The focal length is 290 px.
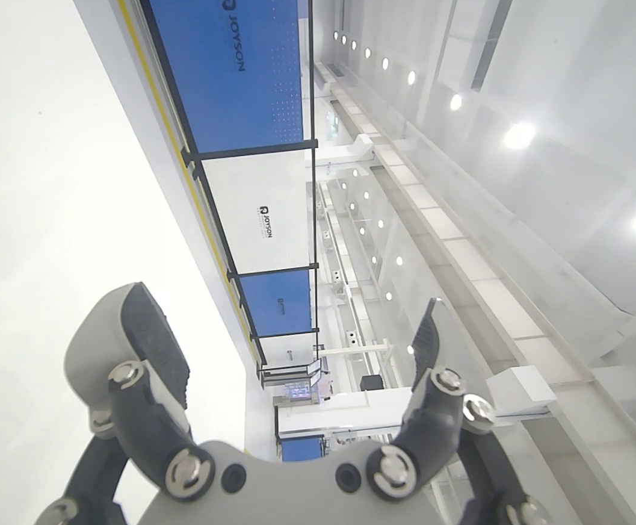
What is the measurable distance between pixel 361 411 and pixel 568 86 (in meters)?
4.727

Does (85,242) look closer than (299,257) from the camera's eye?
Yes

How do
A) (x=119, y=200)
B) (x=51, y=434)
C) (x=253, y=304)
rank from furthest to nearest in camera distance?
(x=253, y=304) → (x=119, y=200) → (x=51, y=434)

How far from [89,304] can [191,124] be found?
2.163 meters

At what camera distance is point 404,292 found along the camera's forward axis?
6179 mm

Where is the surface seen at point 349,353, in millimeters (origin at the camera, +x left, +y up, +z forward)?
(-666, -1941, 5670)

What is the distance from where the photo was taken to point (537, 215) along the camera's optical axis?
12.191 ft

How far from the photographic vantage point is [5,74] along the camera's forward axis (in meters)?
0.196

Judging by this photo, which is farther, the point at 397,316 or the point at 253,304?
the point at 397,316

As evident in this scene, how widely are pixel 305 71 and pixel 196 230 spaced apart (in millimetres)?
1399

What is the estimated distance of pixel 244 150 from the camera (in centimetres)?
216.6

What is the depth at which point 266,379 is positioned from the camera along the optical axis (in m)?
4.028

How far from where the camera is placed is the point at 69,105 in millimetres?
263

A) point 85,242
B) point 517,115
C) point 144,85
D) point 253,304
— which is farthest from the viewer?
point 517,115

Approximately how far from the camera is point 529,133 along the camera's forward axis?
3664 millimetres

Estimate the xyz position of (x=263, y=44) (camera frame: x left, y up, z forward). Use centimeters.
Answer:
(35.2, 135.8, 177.7)

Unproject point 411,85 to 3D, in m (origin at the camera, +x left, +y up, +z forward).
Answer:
(-1.761, 3.378, 5.701)

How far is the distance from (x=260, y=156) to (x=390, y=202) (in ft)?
15.297

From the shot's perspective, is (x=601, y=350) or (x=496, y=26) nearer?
(x=601, y=350)

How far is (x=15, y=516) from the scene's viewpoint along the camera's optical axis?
0.486 feet

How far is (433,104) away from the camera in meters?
5.211

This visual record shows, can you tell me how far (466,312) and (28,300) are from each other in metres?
5.628

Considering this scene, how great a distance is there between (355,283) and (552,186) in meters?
4.196
